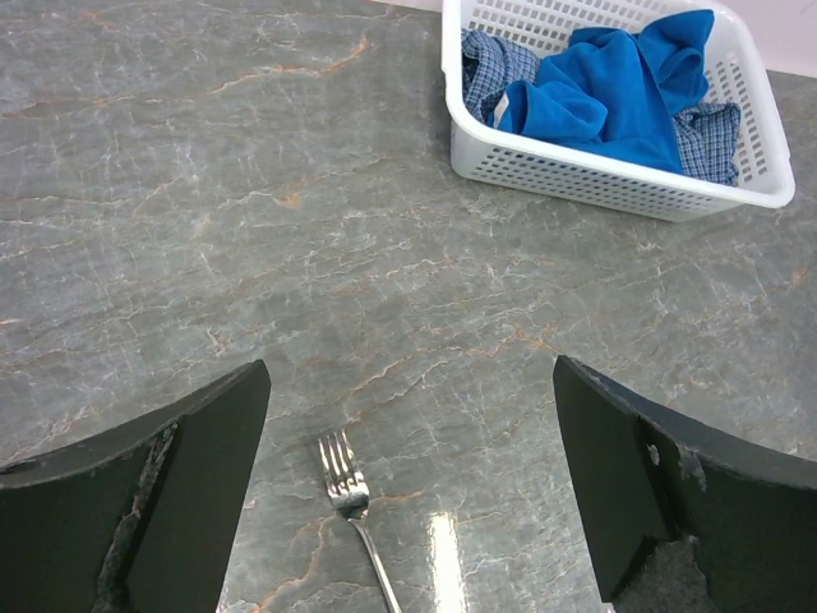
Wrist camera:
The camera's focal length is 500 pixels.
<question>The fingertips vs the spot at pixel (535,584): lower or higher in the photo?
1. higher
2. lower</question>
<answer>1.</answer>
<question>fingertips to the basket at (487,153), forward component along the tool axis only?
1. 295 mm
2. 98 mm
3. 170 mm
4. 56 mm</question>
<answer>1.</answer>
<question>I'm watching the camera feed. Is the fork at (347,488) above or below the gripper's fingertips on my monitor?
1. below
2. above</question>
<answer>1.</answer>
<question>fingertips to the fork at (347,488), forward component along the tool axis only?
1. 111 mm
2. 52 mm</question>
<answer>2.</answer>
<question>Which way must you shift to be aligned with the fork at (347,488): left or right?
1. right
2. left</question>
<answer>2.</answer>
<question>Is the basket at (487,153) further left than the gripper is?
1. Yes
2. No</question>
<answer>2.</answer>
